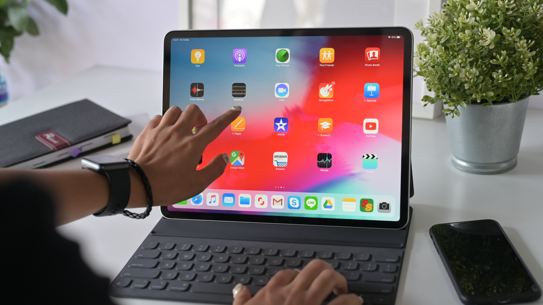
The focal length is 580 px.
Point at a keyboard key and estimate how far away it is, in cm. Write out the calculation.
Pixel: (140, 273)
Opposite edges: (120, 273), (159, 273)
Span in the image = 159 - 120 = 39 px
Physical span ≈ 4.1 cm
Depth = focal length × physical span / span in the image = 580 × 4.1 / 39 = 61.0 cm
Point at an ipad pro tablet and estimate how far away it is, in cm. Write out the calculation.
Pixel: (300, 122)
Opposite edges: (163, 79), (409, 157)
Span in the image = √((409 - 163)² + (157 - 79)²) = 258 px
Physical span ≈ 29.7 cm
Depth = focal length × physical span / span in the image = 580 × 29.7 / 258 = 66.8 cm
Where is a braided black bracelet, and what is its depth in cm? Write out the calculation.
Pixel: (146, 192)
Opposite edges: (136, 163), (141, 218)
Span in the image = √((141 - 136)² + (218 - 163)²) = 55 px
Physical span ≈ 5.4 cm
Depth = focal length × physical span / span in the image = 580 × 5.4 / 55 = 56.9 cm
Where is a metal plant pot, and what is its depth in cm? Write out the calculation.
Pixel: (487, 137)
Opposite edges: (452, 161), (527, 106)
Span in the image = √((527 - 452)² + (161 - 106)²) = 93 px
Physical span ≈ 12.0 cm
Depth = focal length × physical span / span in the image = 580 × 12.0 / 93 = 74.8 cm
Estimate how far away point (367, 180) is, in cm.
65.3
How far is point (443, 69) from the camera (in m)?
0.711
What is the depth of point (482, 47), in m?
0.679
